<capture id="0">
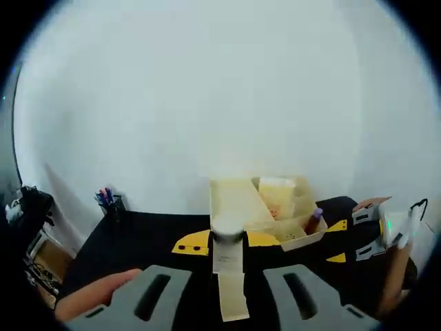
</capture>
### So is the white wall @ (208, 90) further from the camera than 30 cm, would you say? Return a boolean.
True

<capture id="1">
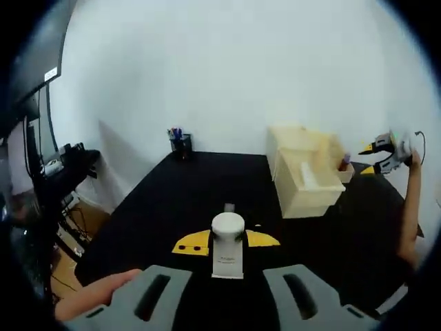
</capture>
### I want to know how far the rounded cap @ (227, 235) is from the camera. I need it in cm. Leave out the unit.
10.2

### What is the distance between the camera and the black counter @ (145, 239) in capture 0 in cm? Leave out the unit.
37.3

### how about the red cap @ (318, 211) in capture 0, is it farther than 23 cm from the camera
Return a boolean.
True

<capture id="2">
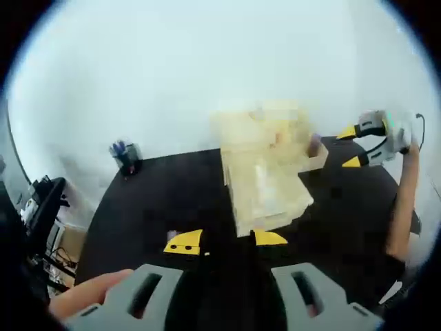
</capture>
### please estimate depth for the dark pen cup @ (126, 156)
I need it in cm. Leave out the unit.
45.7

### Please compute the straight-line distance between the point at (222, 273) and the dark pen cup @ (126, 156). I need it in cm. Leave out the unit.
49.2

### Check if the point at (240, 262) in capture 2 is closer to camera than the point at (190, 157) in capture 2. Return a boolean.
True

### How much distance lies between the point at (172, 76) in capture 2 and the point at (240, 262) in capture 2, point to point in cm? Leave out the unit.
54.6

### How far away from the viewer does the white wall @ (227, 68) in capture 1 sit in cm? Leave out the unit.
48.9

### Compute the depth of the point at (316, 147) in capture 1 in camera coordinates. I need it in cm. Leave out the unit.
38.3

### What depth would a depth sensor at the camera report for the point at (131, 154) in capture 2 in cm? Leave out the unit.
48.0

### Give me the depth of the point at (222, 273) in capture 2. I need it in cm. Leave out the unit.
22.0

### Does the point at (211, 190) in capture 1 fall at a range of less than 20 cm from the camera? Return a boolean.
False

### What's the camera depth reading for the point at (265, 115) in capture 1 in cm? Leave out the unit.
56.0

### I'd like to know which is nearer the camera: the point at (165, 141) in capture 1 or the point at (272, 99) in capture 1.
point at (272, 99) in capture 1

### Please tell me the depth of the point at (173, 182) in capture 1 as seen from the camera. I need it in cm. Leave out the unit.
46.5

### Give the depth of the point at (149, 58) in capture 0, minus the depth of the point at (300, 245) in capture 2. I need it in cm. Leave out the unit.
6.8

